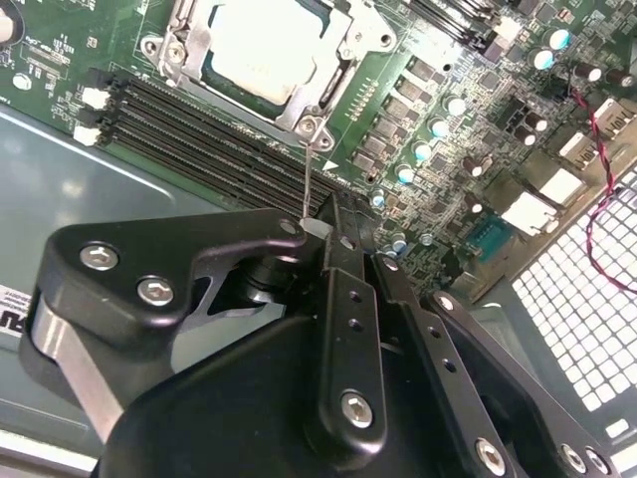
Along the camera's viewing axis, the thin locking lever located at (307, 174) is 21.1 centimetres out.
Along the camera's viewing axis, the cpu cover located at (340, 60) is 18.0 centimetres out.
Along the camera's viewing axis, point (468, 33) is 17.3 centimetres out.
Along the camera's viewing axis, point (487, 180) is 21.4 centimetres out.
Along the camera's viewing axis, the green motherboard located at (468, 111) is 19.5 centimetres out.
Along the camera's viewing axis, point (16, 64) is 18.9 centimetres out.
